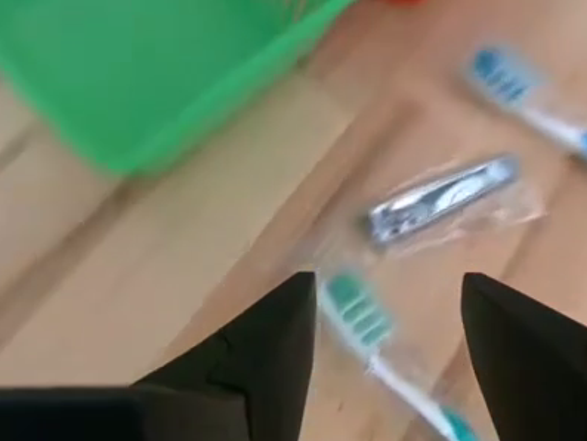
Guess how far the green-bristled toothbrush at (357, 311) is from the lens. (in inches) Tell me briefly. The camera is separated from the green-bristled toothbrush at (357, 311) by 7.4 in.
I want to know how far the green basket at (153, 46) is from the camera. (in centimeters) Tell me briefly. The depth of the green basket at (153, 46) is 19.7 cm.
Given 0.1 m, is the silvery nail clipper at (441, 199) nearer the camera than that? no
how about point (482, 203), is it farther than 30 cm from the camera no
